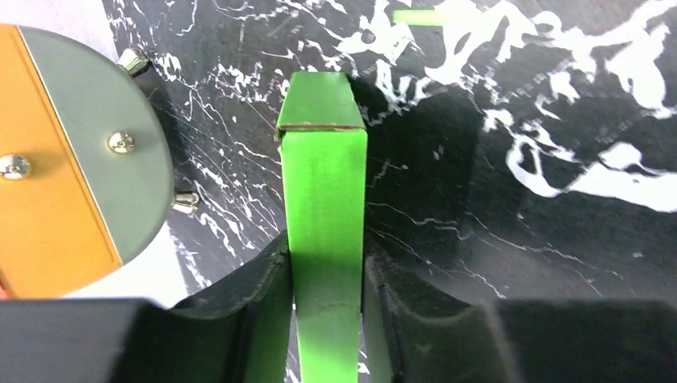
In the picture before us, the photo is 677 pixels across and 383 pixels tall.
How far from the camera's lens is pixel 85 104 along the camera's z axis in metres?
0.30

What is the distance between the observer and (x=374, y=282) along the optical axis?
0.302 ft

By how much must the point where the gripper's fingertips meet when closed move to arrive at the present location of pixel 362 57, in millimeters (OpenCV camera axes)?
(16, -78, 2)

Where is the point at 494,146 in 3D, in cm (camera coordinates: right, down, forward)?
(5.8, -1.7, 12.2)

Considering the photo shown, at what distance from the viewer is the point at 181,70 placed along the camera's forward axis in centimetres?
30.0

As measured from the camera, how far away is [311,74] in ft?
0.50

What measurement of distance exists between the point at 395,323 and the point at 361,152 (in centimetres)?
5.1

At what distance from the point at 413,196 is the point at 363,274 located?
5.2 centimetres

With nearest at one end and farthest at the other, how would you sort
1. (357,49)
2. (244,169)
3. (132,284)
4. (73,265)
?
(357,49) < (244,169) < (73,265) < (132,284)

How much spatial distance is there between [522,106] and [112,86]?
34.0cm

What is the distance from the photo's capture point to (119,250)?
0.32 meters

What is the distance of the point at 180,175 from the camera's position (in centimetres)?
40.6

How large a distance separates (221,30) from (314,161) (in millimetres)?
176

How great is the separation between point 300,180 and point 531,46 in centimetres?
8.1

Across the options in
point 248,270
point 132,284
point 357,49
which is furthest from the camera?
point 132,284

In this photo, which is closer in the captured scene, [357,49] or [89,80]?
[357,49]

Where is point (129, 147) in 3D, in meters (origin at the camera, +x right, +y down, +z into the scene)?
(-0.187, -0.044, 0.316)

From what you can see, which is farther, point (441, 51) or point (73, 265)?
point (73, 265)

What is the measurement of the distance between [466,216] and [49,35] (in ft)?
1.17

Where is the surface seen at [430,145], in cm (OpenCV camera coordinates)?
(4.0, -2.0, 14.2)

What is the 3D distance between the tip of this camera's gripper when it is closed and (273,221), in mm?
131

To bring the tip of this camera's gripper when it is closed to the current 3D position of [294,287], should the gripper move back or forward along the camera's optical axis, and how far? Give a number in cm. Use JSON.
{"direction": "back", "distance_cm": 2.4}

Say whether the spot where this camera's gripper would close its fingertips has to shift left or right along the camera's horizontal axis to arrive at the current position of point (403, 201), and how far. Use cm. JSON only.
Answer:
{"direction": "right", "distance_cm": 3.6}

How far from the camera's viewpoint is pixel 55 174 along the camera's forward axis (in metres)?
0.29

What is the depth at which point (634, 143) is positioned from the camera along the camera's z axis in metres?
0.09

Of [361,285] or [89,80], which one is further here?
[89,80]

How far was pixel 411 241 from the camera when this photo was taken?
16.9 cm
